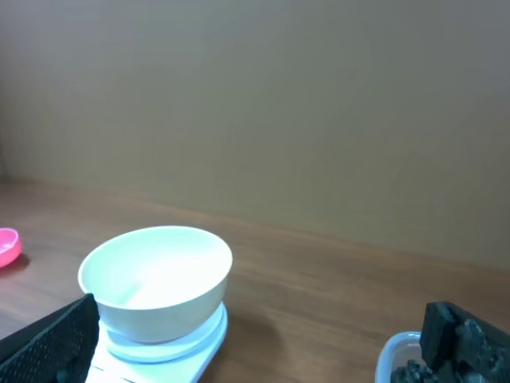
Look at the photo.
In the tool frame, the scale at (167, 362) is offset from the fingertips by 10 cm left, 24 cm down and 18 cm forward.
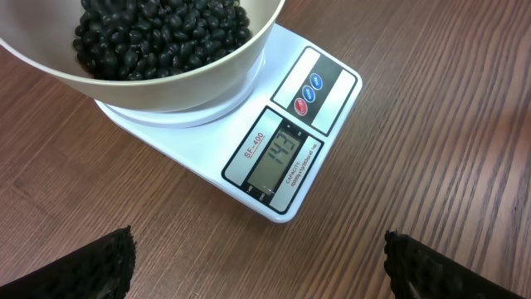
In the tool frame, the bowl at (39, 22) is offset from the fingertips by 14 cm left, 7 cm up and 12 cm forward.
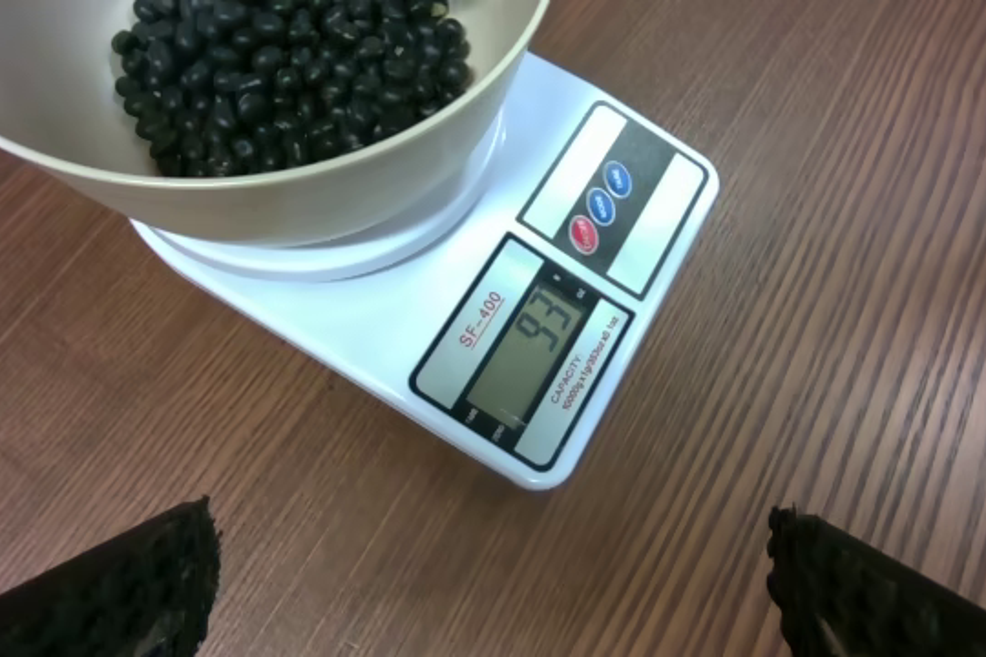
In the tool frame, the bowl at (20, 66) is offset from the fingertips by 14 cm left, 7 cm up and 12 cm forward.
